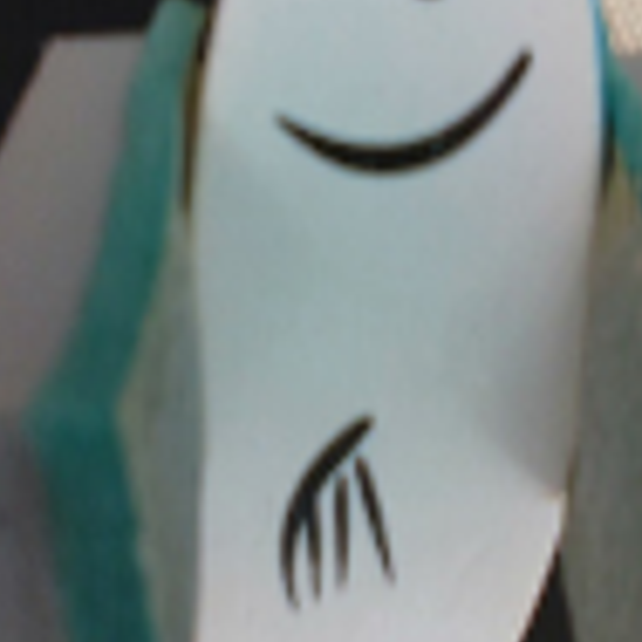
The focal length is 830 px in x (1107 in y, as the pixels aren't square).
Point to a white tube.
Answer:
[385,256]

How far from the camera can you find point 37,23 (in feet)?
0.529

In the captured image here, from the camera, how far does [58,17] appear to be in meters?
0.161

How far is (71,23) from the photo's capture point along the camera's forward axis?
0.161 meters

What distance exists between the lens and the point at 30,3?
0.160 metres

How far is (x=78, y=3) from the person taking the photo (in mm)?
160
